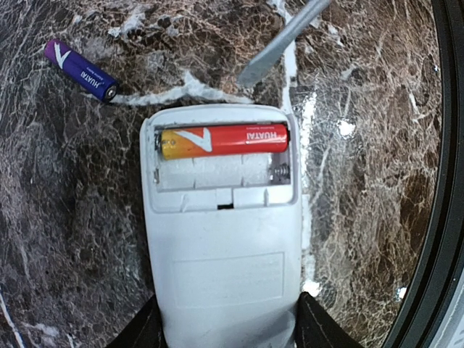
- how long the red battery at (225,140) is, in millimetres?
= 44
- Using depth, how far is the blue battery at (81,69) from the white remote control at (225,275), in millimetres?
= 94
